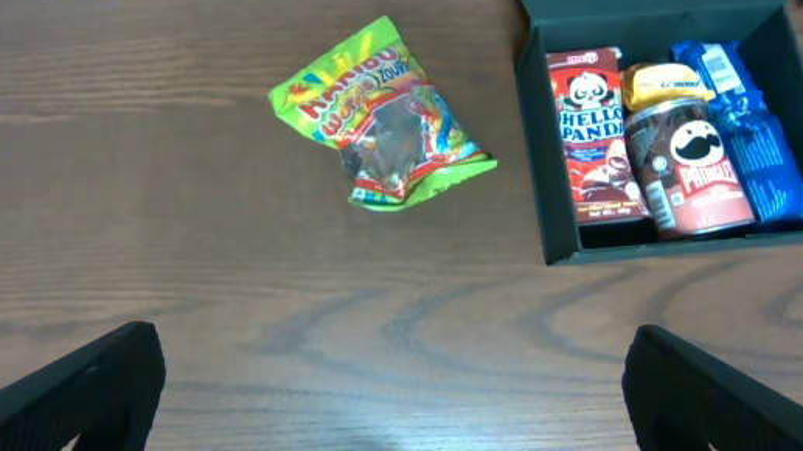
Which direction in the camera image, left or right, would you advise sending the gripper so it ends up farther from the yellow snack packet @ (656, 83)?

left

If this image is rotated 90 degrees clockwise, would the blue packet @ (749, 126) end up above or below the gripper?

below

